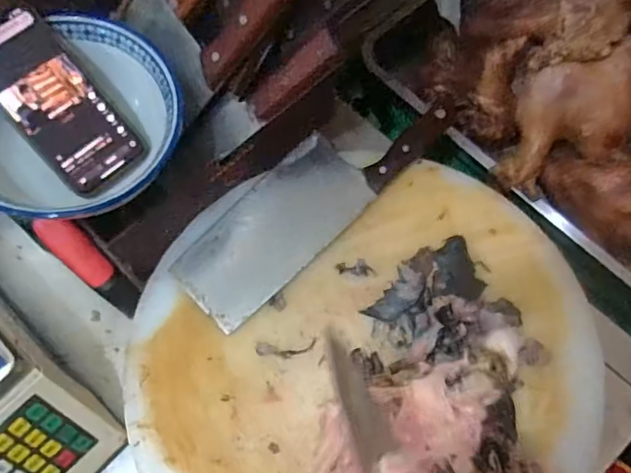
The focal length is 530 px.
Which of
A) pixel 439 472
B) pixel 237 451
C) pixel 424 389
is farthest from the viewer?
pixel 237 451

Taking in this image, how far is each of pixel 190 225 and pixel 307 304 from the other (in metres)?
0.149

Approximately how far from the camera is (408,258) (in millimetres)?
543

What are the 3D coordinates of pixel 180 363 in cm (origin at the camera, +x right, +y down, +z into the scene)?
(-13.0, 12.4, 50.6)

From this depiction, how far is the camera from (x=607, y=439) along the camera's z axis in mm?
475

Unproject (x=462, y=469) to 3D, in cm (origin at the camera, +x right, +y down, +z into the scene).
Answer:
(10.4, 16.4, 35.5)

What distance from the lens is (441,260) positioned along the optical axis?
1.762ft

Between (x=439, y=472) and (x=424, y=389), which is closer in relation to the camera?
(x=439, y=472)

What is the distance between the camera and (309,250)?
1.783 ft

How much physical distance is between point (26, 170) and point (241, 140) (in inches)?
7.50

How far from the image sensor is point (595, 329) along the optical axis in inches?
19.60

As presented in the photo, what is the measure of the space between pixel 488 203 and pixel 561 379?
188 millimetres

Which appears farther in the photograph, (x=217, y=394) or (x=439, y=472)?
(x=217, y=394)

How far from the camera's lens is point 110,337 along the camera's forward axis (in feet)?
1.800

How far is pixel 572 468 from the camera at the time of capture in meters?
0.449

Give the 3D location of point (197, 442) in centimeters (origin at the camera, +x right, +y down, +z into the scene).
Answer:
(-10.9, 19.2, 47.6)

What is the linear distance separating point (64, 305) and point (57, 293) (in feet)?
0.053

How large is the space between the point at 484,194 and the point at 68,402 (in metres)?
0.446

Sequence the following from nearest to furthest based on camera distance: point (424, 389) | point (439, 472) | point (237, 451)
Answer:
point (439, 472) < point (424, 389) < point (237, 451)

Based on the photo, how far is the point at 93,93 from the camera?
502 mm

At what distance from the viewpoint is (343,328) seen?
518 mm

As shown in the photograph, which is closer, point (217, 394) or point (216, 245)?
point (217, 394)

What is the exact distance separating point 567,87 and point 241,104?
317 mm
